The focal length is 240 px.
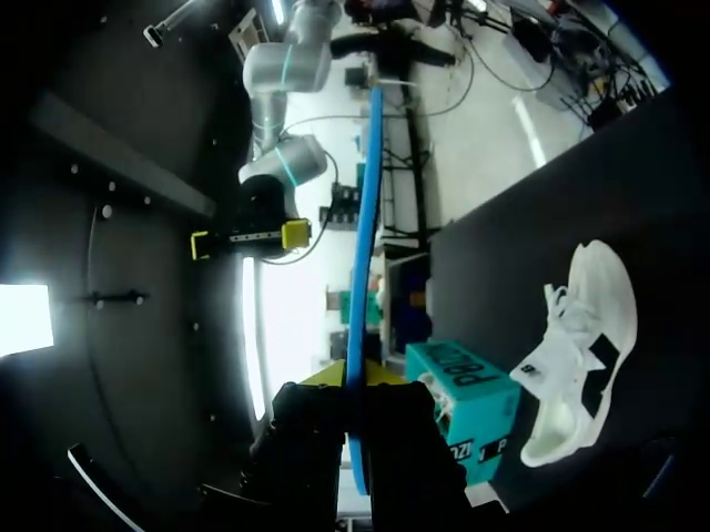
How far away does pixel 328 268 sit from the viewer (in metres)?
3.18

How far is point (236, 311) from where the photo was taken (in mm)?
3001

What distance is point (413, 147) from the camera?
126.36 inches

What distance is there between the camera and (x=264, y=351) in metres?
3.27

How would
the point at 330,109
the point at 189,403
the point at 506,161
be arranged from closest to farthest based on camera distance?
the point at 506,161, the point at 189,403, the point at 330,109

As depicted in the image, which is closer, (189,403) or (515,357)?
(515,357)

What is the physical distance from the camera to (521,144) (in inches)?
42.50

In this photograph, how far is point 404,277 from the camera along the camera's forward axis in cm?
279.1

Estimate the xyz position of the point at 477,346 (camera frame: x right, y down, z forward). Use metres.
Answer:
(0.326, 0.200, 0.544)

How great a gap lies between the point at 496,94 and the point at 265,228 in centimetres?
198.7

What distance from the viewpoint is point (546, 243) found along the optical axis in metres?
0.30

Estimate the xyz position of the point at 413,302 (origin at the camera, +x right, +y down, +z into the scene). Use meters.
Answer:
(0.694, 0.366, 2.746)

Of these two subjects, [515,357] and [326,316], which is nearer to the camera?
[515,357]

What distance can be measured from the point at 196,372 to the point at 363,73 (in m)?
5.54

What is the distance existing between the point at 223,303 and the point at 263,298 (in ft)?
2.06

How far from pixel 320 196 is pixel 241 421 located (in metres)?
3.82

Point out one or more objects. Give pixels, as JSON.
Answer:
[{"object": "insole", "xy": [363, 222]}]

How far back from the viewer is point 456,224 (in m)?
0.69
